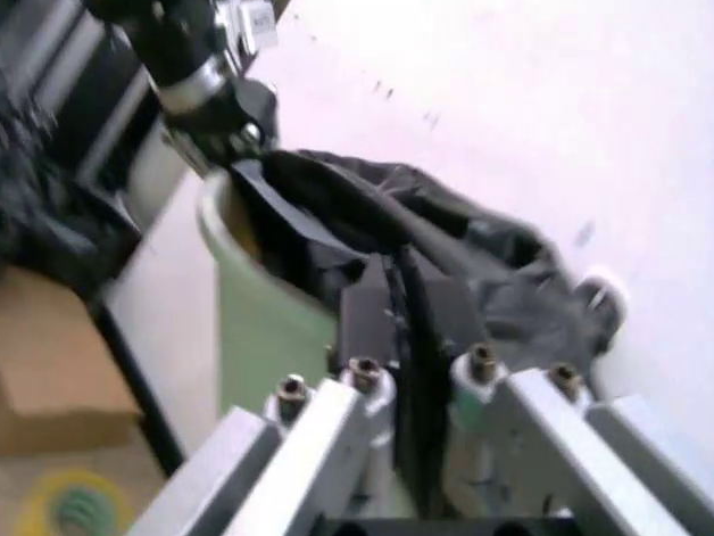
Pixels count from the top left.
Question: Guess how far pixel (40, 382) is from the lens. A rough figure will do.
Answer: It's 53 centimeters away.

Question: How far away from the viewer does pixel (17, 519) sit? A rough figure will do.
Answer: The depth is 45 centimeters.

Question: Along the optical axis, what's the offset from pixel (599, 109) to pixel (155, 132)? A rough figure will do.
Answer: Pixel (155, 132) is farther by 56 centimeters.

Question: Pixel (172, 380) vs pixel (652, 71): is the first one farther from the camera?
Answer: Yes

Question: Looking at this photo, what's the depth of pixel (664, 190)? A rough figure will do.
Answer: Pixel (664, 190) sits about 50 centimeters away.

